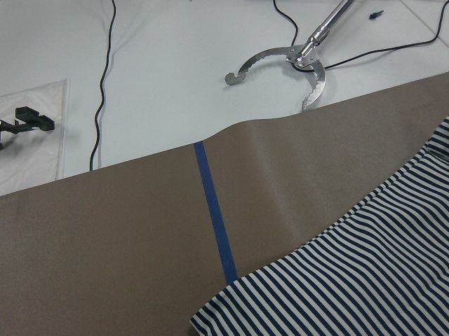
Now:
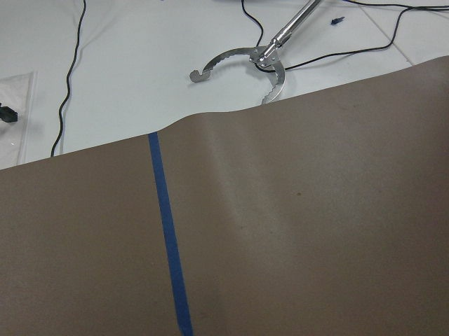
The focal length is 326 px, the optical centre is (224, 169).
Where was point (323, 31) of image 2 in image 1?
[361, 26]
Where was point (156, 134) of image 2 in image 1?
[202, 144]
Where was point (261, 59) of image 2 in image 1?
[298, 59]
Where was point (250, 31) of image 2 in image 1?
[284, 30]
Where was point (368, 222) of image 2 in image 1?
[439, 236]
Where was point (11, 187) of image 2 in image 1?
[59, 201]
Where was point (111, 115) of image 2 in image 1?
[147, 122]
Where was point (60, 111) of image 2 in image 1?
[96, 118]
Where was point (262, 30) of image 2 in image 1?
[296, 28]
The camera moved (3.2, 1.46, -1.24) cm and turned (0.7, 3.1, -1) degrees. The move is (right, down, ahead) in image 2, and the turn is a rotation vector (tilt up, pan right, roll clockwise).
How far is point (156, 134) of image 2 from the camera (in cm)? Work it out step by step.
Same point in image 1: (202, 144)
Lens distortion: small
Corrected for the turn = (202, 144) rotated by (-0.7, -3.1, 1) degrees = (185, 147)
Parallax in x = 185 − 156 = 29 px
Pixels from centre = 185 − 224 = -39 px
Depth = (focal length × move right − pixels from centre × move ahead) / parallax = (326 × 3.2 − (-39) × (-1.24)) / 29 = (1043.2 − 48.36) / 29 = 994.84 / 29 = 34.3 cm
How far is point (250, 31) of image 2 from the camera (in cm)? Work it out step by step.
Same point in image 1: (284, 30)
Lens distortion: small
Corrected for the turn = (284, 30) rotated by (-0.7, -3.1, 1) degrees = (268, 37)
Parallax in x = 268 − 250 = 18 px
Pixels from centre = 268 − 224 = 44 px
Depth = (focal length × move right − pixels from centre × move ahead) / parallax = (326 × 3.2 − 44 × (-1.24)) / 18 = (1043.2 − (-54.56)) / 18 = 1097.76 / 18 = 61.0 cm
